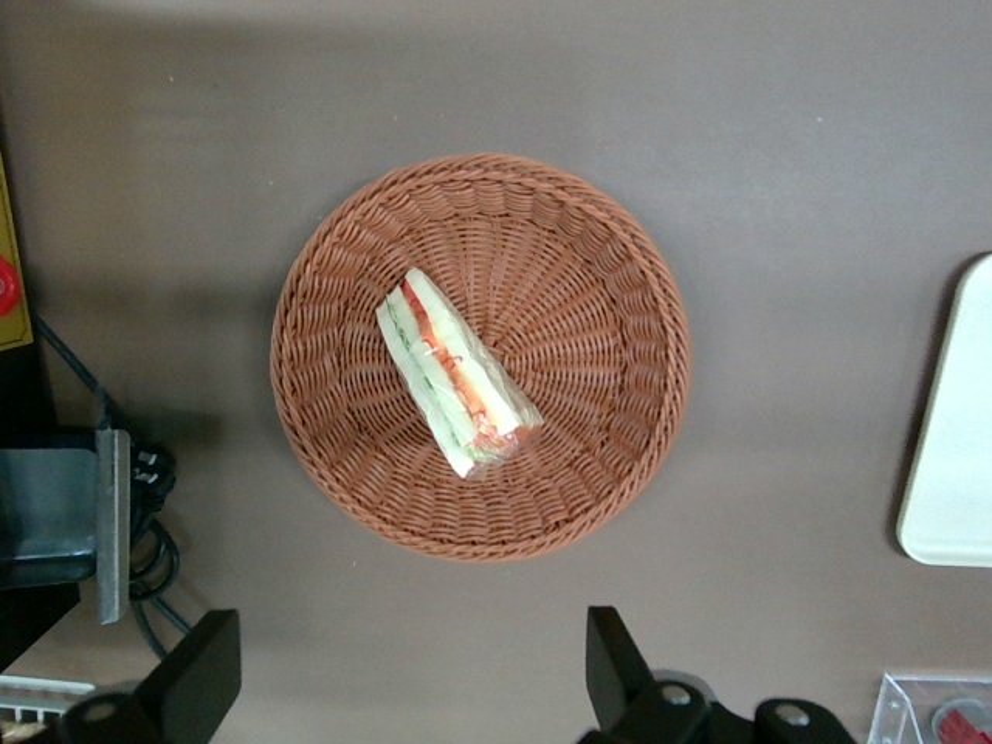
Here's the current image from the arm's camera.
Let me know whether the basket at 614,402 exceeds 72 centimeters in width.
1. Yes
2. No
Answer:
2.
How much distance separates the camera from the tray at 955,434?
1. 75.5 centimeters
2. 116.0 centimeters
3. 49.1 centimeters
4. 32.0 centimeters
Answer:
3.
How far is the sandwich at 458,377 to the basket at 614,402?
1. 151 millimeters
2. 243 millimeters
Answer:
1.
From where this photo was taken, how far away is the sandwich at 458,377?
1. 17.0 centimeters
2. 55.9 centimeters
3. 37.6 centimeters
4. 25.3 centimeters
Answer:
3.
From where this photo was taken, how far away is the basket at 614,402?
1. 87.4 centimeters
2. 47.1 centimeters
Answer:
2.
